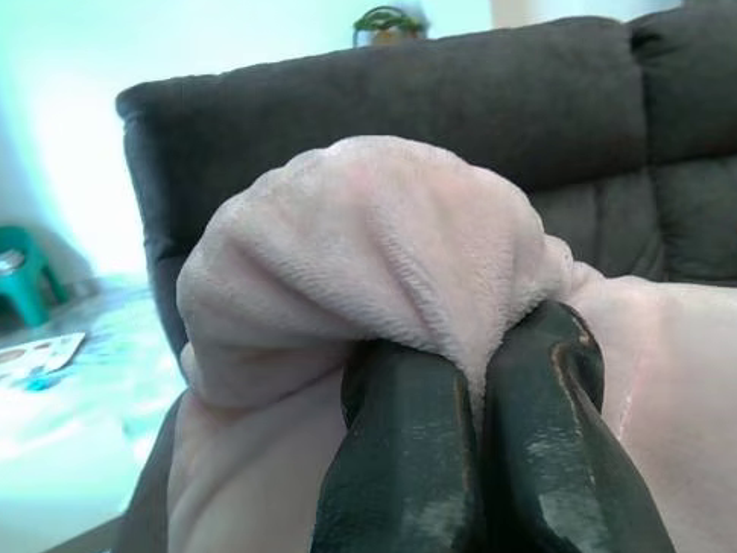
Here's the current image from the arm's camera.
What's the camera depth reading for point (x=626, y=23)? 86.2 cm
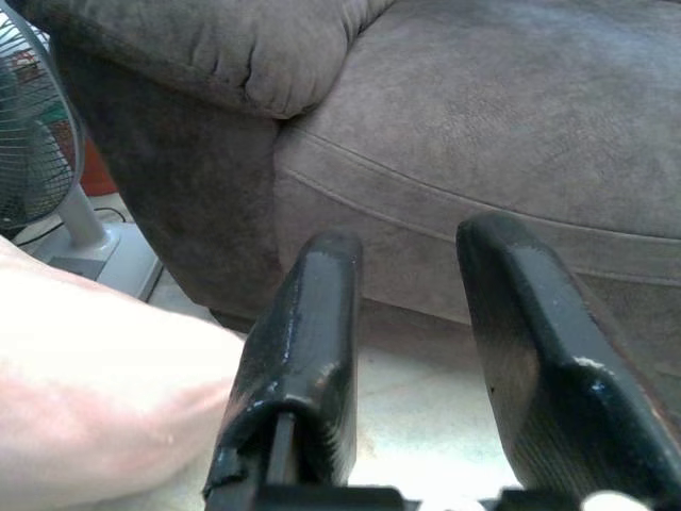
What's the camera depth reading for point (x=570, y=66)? 38.9 cm
